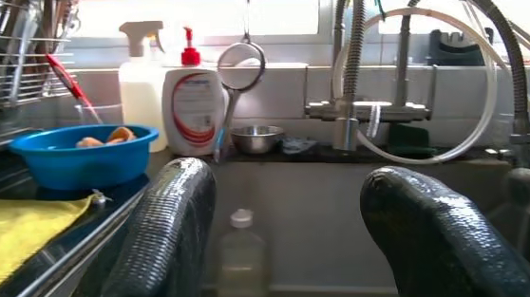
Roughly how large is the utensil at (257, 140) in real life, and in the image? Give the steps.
Actual size ~ 7.1 cm
Edge pixels: (233, 140), (279, 140)
Apparent size = 279 - 233 = 46 px
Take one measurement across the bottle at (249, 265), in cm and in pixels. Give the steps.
Actual size ~ 6.9 cm
Edge pixels: (219, 265), (266, 265)
Apparent size = 266 - 219 = 47 px
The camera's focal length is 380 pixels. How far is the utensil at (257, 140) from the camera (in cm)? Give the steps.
Distance from the camera = focal length * actual size / apparent size = 380 * 7.1 / 46 = 58.7 cm
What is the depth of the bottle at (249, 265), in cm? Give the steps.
Distance from the camera = focal length * actual size / apparent size = 380 * 6.9 / 47 = 55.8 cm
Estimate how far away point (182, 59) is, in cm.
56.8
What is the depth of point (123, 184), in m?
0.45
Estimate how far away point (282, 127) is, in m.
0.61
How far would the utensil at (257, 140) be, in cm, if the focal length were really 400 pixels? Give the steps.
Distance from the camera = focal length * actual size / apparent size = 400 * 7.1 / 46 = 61.7 cm
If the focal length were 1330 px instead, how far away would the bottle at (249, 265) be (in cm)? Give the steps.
Distance from the camera = focal length * actual size / apparent size = 1330 * 6.9 / 47 = 195.3 cm
